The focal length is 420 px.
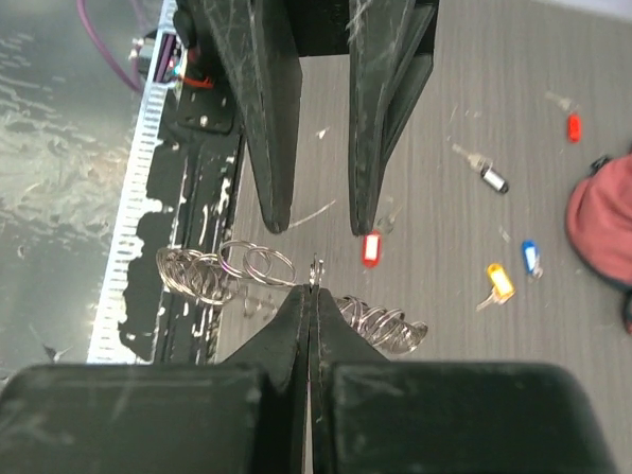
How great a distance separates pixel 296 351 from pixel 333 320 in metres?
0.021

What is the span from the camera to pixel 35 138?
0.502m

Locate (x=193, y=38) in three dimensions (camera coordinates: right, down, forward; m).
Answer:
(-0.131, -0.212, 0.445)

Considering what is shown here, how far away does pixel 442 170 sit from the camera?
594mm

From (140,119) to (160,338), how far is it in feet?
0.908

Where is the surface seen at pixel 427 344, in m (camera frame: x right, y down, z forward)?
(0.143, 0.137, 0.528)

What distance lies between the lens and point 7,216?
0.476 m

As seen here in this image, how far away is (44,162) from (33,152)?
0.018m

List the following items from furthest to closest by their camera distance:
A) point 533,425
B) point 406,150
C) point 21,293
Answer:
point 406,150 > point 21,293 > point 533,425

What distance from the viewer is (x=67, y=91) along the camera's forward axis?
1.716 feet

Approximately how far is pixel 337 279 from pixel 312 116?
0.229 metres

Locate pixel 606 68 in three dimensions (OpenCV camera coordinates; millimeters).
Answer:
(488, -284, 698)

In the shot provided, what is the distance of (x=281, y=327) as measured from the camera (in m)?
0.102

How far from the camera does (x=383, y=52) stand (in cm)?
11.2

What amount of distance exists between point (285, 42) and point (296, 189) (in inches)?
16.00

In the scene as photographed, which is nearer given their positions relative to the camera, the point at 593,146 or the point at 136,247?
the point at 136,247

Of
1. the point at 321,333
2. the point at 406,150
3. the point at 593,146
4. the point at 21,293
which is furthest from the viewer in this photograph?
the point at 593,146

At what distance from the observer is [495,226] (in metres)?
0.587

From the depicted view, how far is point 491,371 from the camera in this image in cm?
3.4

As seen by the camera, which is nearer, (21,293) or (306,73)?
(21,293)

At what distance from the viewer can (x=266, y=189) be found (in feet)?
0.432

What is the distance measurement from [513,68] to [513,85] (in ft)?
0.103
